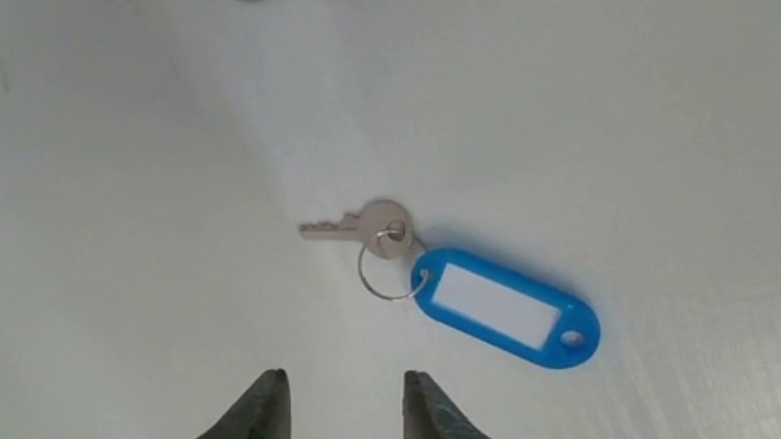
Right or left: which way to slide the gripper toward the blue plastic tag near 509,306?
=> Right
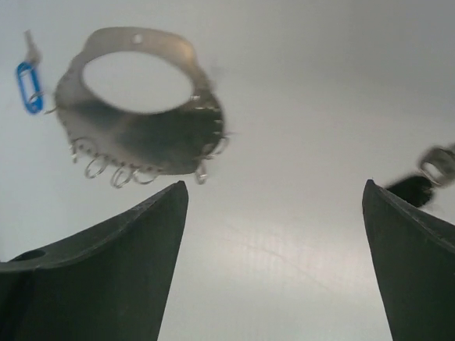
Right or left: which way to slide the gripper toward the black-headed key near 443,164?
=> Right
